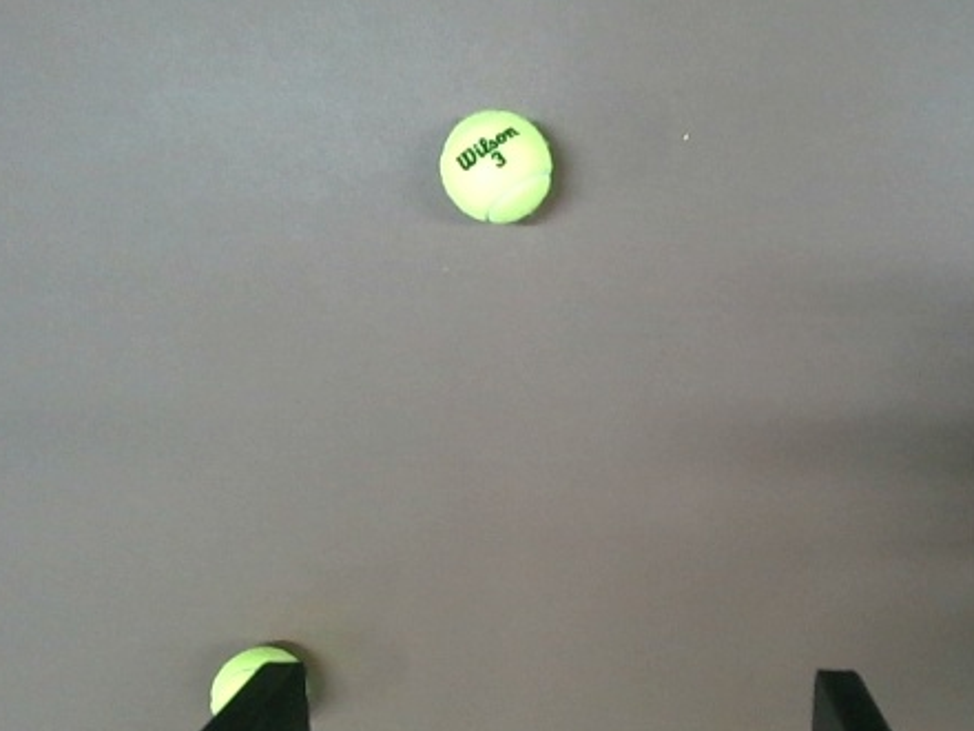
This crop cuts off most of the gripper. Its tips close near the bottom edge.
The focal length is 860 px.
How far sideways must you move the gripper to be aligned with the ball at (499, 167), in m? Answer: 0.060m to the left
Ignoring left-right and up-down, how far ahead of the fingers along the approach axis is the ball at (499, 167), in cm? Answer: 36.7cm
